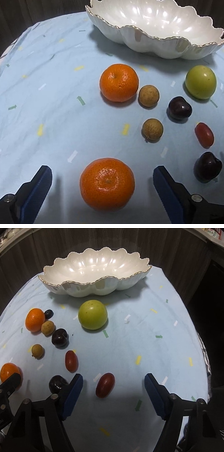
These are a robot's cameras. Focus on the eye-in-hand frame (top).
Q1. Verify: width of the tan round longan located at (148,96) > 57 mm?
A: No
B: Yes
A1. A: No

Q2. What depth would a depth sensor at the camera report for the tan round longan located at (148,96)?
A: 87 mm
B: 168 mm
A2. B: 168 mm

